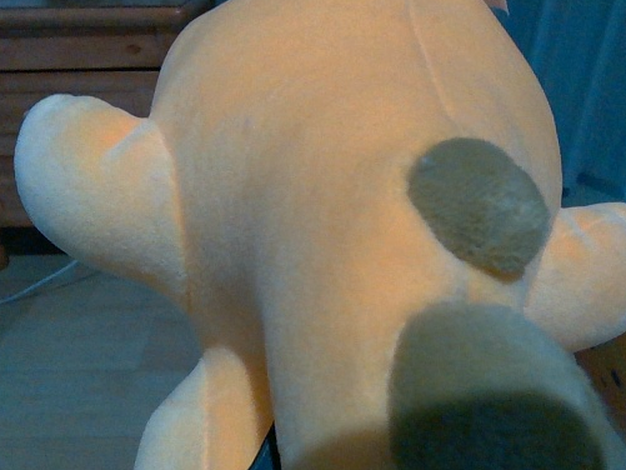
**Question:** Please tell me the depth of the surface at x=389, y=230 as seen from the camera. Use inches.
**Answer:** 2.4 inches

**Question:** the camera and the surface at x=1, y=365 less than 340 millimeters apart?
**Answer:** no

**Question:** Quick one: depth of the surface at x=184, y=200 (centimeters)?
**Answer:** 10.0 centimeters

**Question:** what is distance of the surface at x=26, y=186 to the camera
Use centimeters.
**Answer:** 11.0 centimeters

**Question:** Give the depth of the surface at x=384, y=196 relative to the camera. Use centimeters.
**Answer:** 6.2 centimeters

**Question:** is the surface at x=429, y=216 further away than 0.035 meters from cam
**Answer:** yes

